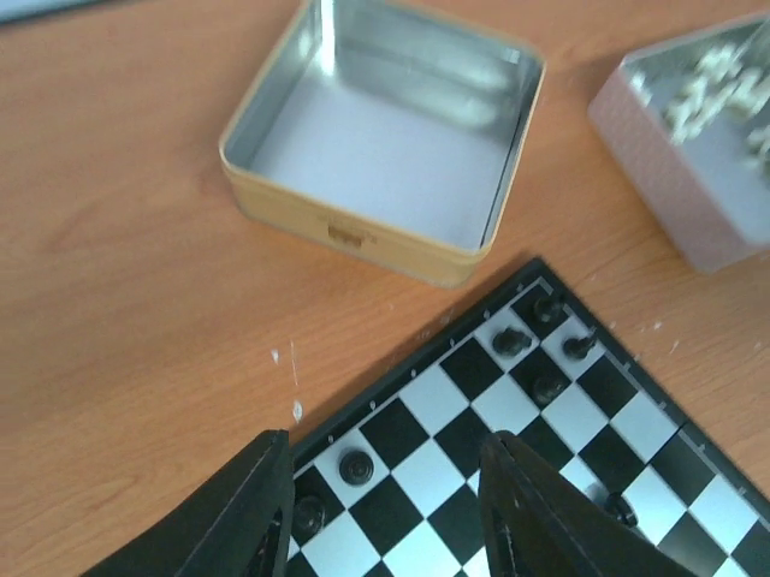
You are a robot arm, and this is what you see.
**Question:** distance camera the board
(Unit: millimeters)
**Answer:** 290 mm.

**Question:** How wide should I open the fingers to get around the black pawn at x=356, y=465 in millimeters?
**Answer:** 19 mm.

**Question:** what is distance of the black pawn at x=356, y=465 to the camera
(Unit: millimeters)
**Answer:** 267 mm.

